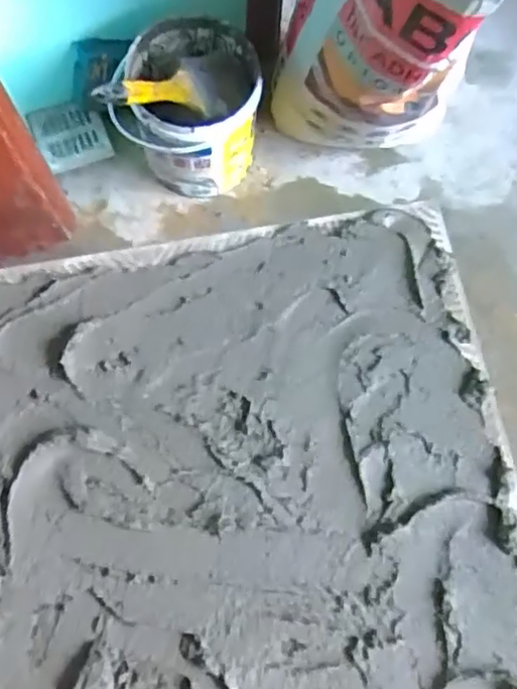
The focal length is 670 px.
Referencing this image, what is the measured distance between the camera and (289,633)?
0.578 meters

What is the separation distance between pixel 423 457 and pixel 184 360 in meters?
0.235

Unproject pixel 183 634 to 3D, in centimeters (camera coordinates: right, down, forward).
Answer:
(-6.2, 23.9, 57.8)

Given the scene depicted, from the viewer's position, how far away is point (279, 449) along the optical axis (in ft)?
2.008

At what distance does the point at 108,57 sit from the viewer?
925mm

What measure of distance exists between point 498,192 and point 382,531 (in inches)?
24.31

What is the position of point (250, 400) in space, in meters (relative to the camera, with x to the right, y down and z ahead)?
(-0.007, 0.051, 0.624)

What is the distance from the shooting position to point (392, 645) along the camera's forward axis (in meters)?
0.579

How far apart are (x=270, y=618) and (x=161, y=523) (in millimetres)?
121

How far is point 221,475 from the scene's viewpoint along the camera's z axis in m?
0.608

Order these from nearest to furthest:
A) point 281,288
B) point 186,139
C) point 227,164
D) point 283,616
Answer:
point 283,616 < point 281,288 < point 186,139 < point 227,164

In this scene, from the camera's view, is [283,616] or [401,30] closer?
[283,616]

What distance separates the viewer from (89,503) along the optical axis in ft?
1.966

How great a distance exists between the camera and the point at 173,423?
2.038ft

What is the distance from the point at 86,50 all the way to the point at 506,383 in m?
0.752

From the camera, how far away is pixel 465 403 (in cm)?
62.4

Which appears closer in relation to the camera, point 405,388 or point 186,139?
point 405,388

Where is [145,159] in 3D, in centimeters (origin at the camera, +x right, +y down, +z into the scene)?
(-16.9, -27.8, 99.0)

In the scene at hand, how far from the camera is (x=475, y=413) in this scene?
623 millimetres

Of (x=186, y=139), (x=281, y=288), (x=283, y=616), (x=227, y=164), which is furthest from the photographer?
(x=227, y=164)

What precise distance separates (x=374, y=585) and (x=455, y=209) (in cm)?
61.1

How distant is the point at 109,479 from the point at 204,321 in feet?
0.545
